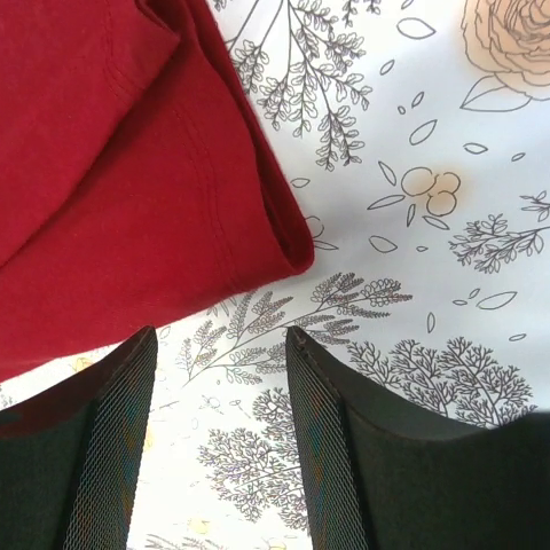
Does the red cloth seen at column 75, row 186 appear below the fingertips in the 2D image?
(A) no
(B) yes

A

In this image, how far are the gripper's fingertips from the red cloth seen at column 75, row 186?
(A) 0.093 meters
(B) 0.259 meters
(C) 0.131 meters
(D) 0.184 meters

A

